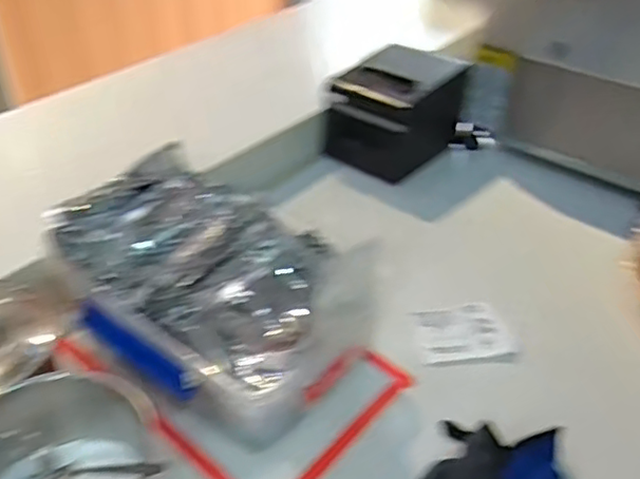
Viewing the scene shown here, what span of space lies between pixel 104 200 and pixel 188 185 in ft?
0.287

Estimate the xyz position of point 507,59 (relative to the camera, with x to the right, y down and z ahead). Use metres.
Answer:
(0.248, -0.238, 0.870)

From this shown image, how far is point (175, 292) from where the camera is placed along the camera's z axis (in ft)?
1.937

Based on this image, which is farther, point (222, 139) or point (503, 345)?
point (222, 139)

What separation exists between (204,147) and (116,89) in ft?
0.577

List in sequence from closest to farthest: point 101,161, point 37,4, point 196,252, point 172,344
point 172,344 → point 196,252 → point 101,161 → point 37,4

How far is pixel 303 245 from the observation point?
0.631 meters

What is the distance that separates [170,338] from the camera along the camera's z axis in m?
0.560

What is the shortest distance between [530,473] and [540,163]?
0.516 metres

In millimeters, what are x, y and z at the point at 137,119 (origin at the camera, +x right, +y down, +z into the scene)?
(-319, -210, 1154)

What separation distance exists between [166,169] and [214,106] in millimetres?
486

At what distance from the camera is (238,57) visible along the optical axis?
1178 millimetres

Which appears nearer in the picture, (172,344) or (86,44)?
(172,344)

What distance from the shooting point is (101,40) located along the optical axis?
2.700 m

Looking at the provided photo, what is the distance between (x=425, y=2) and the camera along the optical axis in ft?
4.803

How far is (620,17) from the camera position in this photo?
84.5cm

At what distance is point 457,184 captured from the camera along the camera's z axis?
0.932 m

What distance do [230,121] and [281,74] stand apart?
0.410 ft

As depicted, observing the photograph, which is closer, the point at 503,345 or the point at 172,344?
the point at 172,344

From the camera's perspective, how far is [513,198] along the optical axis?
811 millimetres

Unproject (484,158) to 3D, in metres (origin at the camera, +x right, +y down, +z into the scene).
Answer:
(0.243, -0.119, 0.973)

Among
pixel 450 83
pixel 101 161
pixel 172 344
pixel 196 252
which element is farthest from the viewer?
pixel 101 161

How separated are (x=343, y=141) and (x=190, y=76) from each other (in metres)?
0.385
